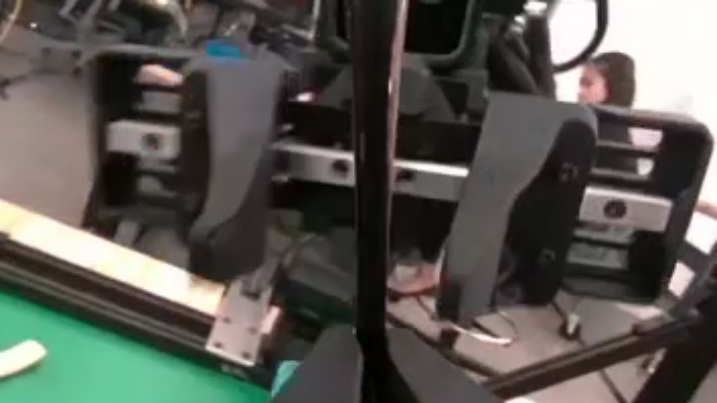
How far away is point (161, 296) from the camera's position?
688 mm

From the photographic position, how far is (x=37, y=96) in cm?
369.8

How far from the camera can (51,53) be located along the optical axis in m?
4.290

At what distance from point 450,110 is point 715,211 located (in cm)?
383.6

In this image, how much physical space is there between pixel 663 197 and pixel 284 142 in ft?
0.377

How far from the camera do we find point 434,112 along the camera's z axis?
0.674 feet

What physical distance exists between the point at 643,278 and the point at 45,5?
16.256ft

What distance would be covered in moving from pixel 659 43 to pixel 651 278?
14.970 feet

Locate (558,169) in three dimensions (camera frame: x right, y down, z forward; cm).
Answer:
(5.4, -0.8, 18.3)

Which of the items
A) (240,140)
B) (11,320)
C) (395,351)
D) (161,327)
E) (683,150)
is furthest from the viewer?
(161,327)

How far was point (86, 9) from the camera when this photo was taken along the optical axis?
4416mm

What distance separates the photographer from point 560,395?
2822 mm

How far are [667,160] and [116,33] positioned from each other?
460.6cm

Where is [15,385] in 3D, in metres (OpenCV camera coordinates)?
(-0.274, 0.146, 0.493)

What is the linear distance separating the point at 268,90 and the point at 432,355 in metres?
0.113

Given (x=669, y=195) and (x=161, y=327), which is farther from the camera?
(x=161, y=327)

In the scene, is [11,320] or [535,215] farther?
[11,320]

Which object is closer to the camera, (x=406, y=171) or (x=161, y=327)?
(x=406, y=171)

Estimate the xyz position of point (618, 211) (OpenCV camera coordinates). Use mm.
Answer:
(77, 3, 201)

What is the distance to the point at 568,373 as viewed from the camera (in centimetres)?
64.8

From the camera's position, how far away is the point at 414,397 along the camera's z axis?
0.259 feet

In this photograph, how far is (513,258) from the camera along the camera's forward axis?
19.2 cm

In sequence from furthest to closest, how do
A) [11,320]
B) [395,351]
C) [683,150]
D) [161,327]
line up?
[161,327], [11,320], [683,150], [395,351]
